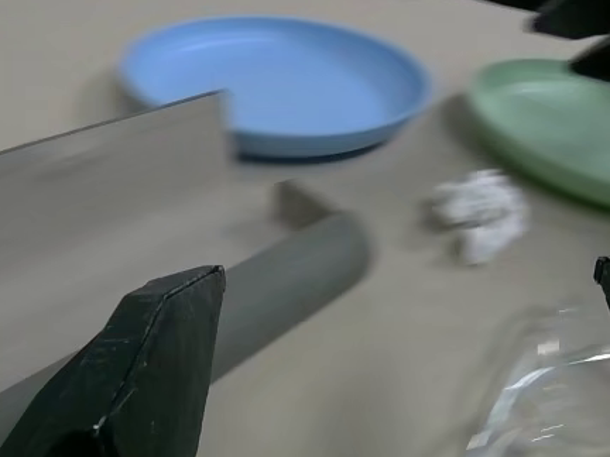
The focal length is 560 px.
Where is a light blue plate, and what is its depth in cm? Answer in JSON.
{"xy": [352, 85], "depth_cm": 38.9}
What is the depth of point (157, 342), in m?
0.071
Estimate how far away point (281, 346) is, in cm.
20.6
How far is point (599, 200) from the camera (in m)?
0.286
